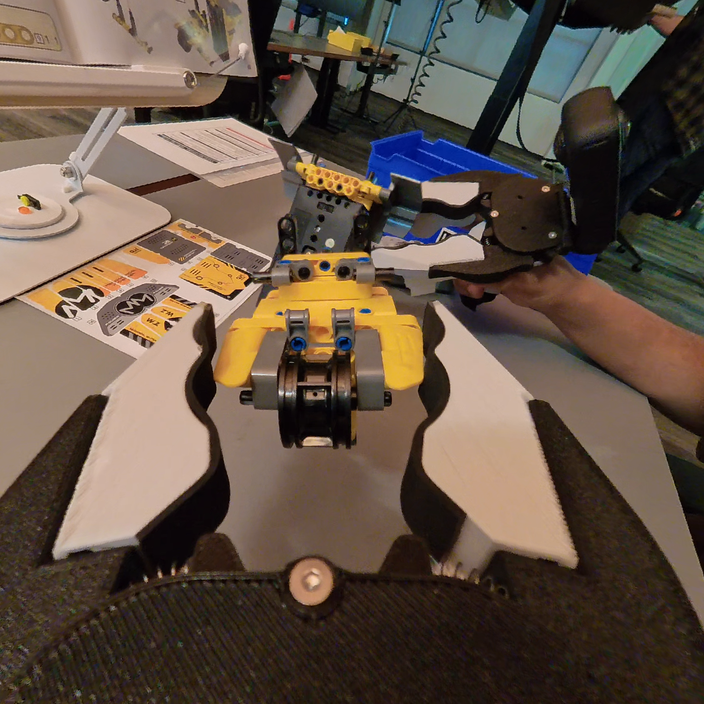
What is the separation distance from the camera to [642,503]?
0.999 feet

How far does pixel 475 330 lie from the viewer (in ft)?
1.36

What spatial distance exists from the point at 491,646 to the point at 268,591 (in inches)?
1.12

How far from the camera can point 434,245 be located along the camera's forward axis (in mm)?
299

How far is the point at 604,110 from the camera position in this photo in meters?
0.22

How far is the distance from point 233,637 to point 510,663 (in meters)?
0.03

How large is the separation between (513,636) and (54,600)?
62 mm

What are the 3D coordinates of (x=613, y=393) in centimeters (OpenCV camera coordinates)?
(25.8, 3.9, 40.8)

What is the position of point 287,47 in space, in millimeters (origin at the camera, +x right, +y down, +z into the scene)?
(-449, -2018, 2400)

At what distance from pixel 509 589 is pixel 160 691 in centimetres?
4.8

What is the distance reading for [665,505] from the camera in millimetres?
311

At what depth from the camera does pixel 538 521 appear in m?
0.07

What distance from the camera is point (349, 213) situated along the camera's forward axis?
281 mm

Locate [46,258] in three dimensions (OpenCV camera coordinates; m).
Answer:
(-0.251, -0.078, 0.282)

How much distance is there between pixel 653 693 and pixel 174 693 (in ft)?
0.19

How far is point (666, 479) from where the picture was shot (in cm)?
33.3

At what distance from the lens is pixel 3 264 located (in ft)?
0.86
